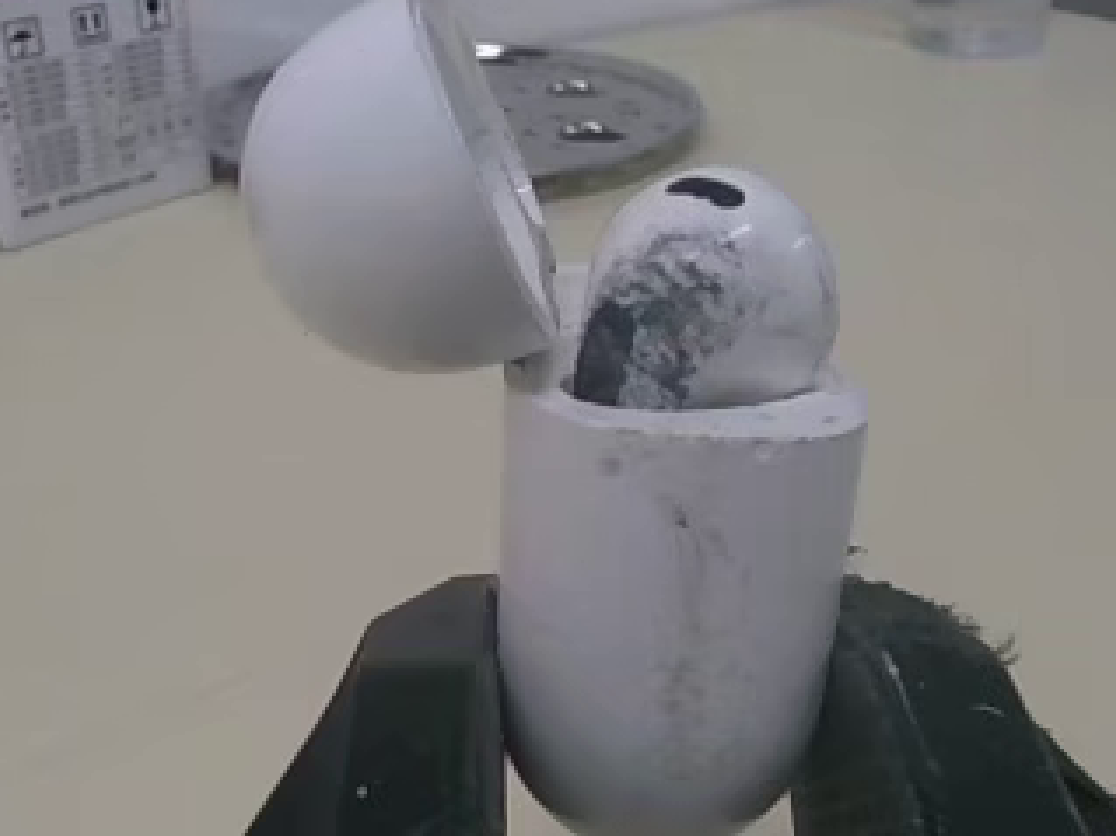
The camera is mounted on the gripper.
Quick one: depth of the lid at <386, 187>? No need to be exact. approximately 7 centimeters
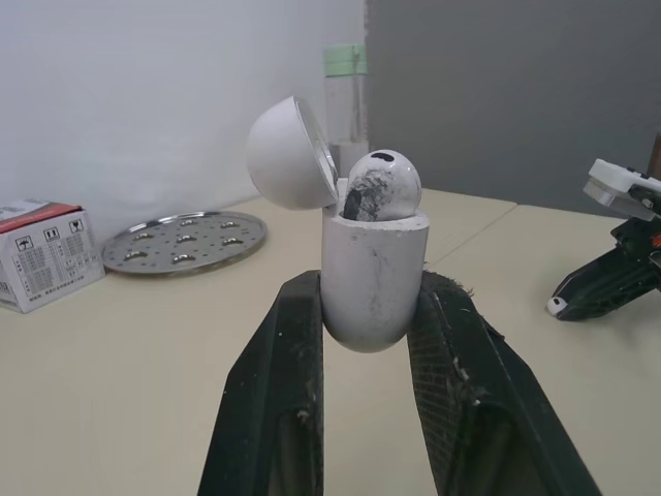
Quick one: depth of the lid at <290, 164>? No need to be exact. approximately 7 centimeters
